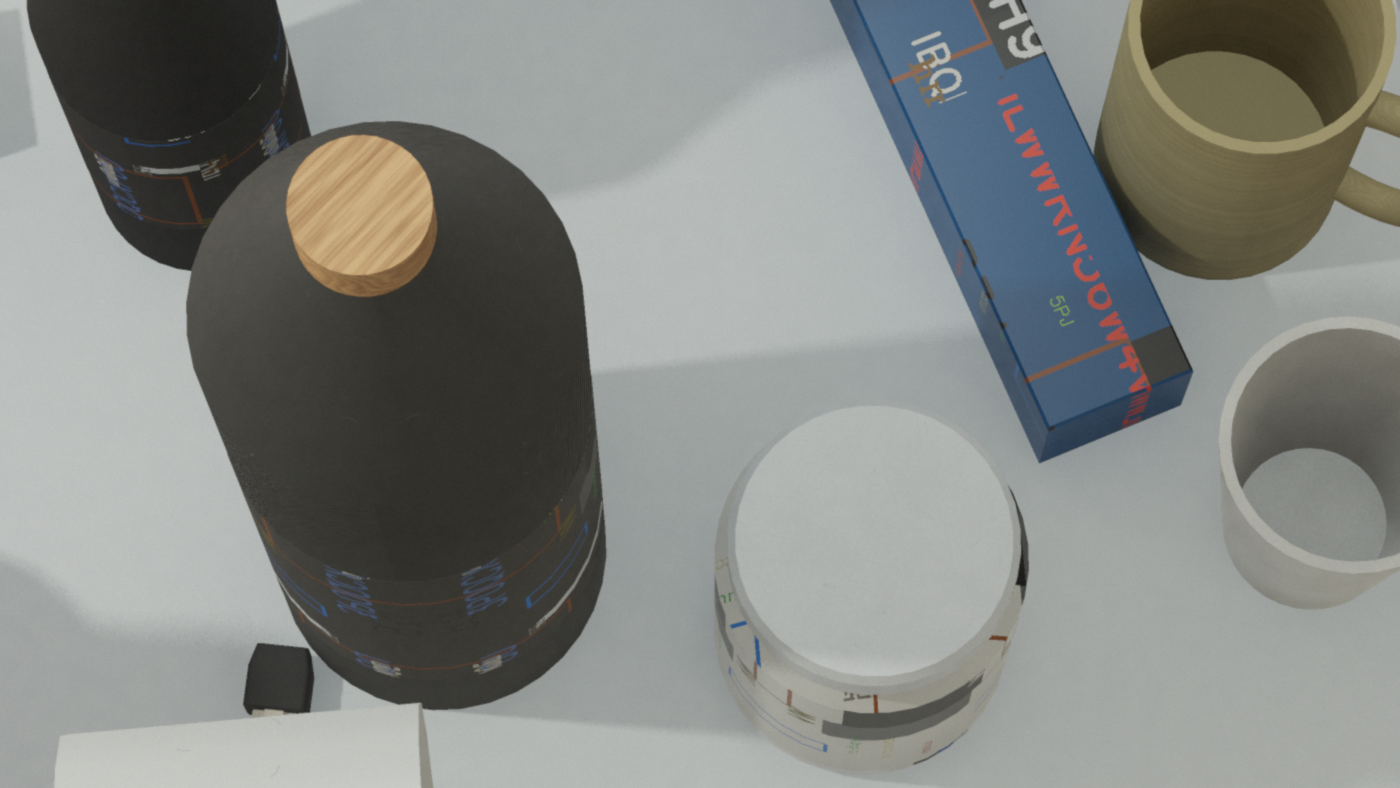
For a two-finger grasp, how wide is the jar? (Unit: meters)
0.077 m
